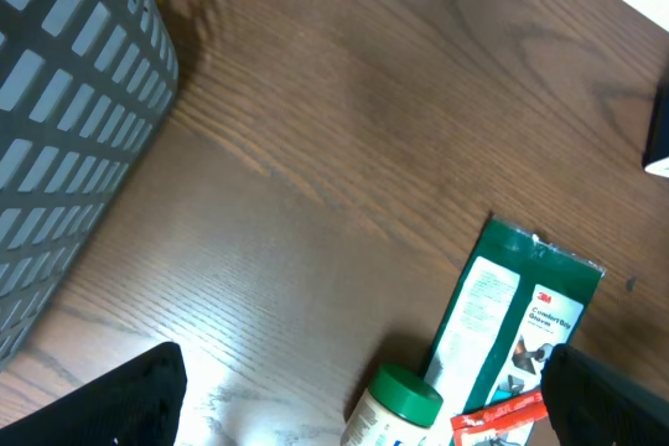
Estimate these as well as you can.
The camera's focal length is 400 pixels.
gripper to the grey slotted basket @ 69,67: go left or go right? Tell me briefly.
Left, judging by the image.
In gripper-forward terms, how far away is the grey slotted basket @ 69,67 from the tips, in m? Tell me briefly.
0.129 meters or so.
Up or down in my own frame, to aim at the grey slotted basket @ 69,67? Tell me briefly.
Move up in the image.
